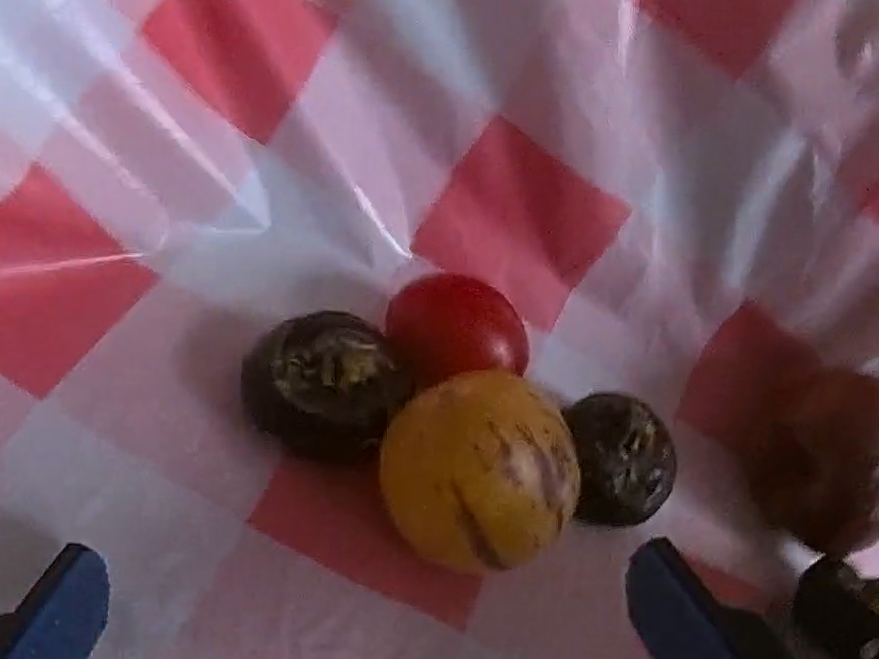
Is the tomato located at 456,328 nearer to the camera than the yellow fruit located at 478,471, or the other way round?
yellow fruit
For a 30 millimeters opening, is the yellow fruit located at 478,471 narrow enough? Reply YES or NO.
NO
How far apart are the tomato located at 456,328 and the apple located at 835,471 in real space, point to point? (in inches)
5.3
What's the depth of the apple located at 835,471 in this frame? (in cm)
16.3
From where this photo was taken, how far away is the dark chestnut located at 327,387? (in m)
0.145
